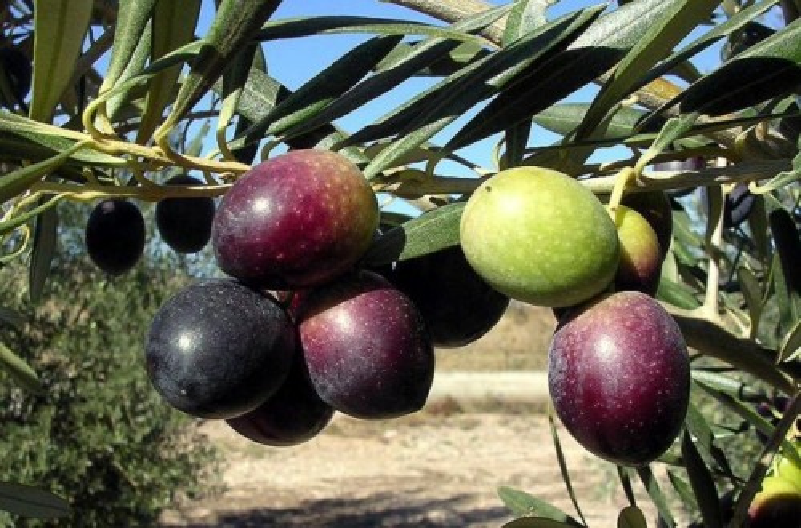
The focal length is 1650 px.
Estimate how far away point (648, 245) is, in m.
0.263
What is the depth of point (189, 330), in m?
0.258
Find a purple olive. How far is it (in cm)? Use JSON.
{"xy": [620, 378], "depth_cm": 24.8}
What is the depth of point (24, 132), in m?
0.267
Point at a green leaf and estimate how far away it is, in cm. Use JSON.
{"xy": [473, 87], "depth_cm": 27.3}
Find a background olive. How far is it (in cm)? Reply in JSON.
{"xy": [116, 236], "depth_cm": 42.2}
